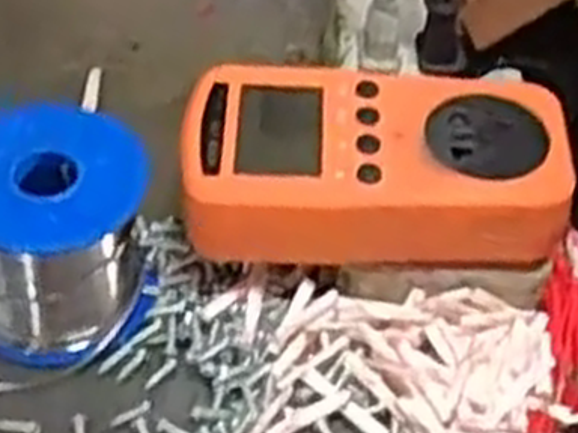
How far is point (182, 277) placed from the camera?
42.4cm

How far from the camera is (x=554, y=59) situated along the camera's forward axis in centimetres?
47.2

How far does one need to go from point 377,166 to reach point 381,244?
0.025m

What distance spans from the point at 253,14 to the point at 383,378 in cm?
21.2

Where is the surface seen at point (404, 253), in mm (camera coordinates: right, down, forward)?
(37, 12, 386)

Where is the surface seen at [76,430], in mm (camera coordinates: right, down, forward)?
(-67, 68, 389)

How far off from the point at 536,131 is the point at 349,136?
2.52 inches

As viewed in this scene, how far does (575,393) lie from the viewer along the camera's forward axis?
39.3 centimetres

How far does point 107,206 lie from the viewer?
0.381 metres

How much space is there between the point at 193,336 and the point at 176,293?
18 mm

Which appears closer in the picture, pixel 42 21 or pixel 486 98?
pixel 486 98

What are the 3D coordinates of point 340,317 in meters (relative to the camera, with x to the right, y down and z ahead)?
(0.018, 0.034, 0.408)

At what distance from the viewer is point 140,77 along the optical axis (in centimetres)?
51.0

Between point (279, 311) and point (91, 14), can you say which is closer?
point (279, 311)

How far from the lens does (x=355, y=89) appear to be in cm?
41.1

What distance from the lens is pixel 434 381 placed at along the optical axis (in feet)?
1.286

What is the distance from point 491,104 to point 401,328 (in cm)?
8.3

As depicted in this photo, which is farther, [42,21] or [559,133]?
[42,21]

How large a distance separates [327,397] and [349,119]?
0.093 metres

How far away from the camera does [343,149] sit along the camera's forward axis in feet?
1.280

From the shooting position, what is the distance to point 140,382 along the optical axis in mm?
405
